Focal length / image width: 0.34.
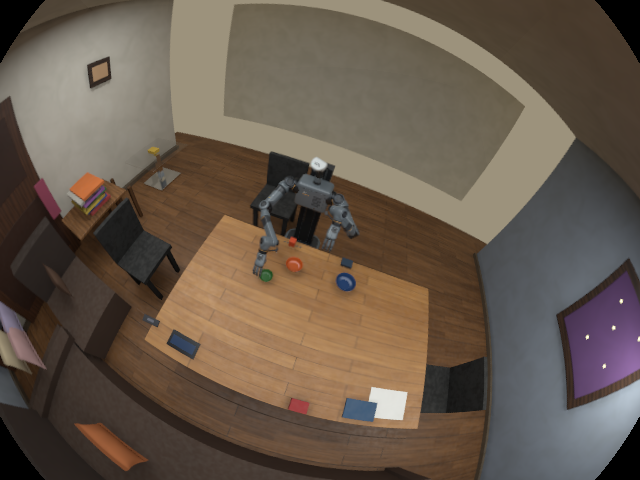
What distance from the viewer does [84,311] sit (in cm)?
117.8

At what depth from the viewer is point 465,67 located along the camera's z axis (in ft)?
8.64

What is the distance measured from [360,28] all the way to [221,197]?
4015 millimetres

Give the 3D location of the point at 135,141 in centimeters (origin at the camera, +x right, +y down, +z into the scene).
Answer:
(-302.0, -161.2, 244.8)

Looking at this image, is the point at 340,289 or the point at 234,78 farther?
the point at 234,78

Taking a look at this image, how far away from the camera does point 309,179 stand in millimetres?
1761

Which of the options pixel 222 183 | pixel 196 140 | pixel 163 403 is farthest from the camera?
pixel 196 140

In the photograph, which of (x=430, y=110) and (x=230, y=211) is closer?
(x=230, y=211)

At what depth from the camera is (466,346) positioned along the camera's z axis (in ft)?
7.76

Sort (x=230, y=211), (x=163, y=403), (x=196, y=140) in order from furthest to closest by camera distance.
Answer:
(x=196, y=140)
(x=230, y=211)
(x=163, y=403)

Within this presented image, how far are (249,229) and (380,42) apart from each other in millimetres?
4149

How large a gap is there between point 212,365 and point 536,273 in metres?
3.83

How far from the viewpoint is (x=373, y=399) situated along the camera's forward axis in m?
1.18

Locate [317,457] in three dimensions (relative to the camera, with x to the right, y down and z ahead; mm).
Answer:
(-23, 2012, 1326)

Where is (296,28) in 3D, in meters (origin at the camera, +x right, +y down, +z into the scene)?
(-0.468, -4.214, 2.927)

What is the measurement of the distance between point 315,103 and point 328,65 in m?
0.93

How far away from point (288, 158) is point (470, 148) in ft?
13.63

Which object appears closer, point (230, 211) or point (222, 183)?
point (230, 211)

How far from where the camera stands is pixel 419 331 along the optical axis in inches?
61.93

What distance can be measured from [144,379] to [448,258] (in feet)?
14.86

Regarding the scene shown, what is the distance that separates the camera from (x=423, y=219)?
3837 mm

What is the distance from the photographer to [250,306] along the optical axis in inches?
55.78

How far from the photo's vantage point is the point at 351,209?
348.0 centimetres
